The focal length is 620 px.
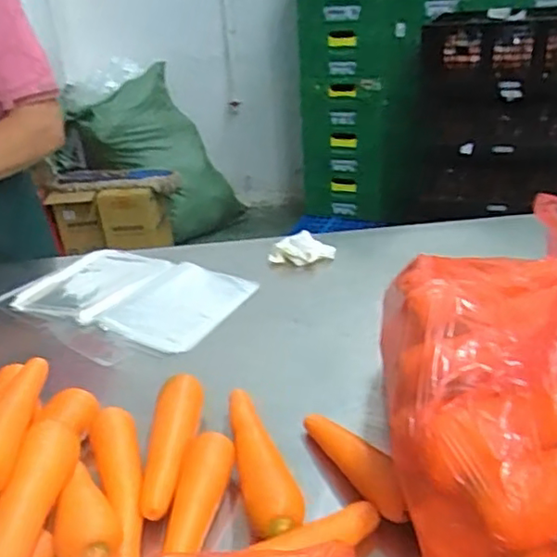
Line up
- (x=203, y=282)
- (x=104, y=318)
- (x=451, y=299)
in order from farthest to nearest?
(x=203, y=282), (x=104, y=318), (x=451, y=299)

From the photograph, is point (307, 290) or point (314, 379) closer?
point (314, 379)

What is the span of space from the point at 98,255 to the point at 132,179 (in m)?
1.822

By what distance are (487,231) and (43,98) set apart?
806mm

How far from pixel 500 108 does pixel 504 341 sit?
1.881 meters

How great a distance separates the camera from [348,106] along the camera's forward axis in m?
2.826

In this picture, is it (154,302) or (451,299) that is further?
(154,302)

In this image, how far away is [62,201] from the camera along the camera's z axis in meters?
2.696

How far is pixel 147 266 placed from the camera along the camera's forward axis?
3.366 ft

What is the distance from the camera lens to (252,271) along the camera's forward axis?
99.5cm

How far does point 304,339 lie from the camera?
82.1 cm

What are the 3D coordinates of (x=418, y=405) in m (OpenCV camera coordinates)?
(0.101, 0.092, 0.446)

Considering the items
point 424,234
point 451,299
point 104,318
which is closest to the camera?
point 451,299

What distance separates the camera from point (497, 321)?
513mm

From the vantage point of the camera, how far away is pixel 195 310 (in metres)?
0.886

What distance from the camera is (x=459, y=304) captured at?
52.0cm

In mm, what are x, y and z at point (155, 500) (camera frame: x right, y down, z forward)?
(-109, 196, 530)

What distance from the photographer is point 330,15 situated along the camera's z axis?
105.97 inches

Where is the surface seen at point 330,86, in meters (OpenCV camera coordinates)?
(0.227, -0.844, 2.778)

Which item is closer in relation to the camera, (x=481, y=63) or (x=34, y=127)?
(x=34, y=127)

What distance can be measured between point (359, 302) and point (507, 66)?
5.056 feet

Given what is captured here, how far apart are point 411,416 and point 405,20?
8.237 ft

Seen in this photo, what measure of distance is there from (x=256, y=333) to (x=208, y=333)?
0.213ft
